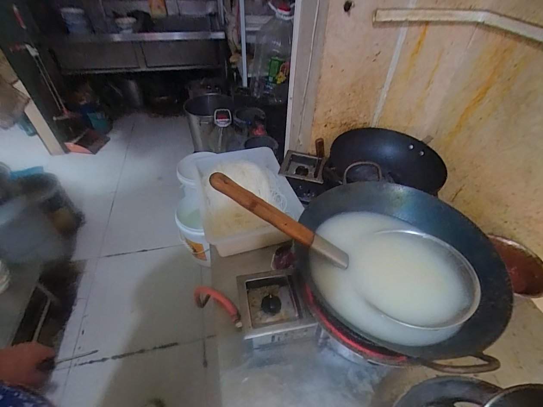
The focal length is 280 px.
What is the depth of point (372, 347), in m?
0.534
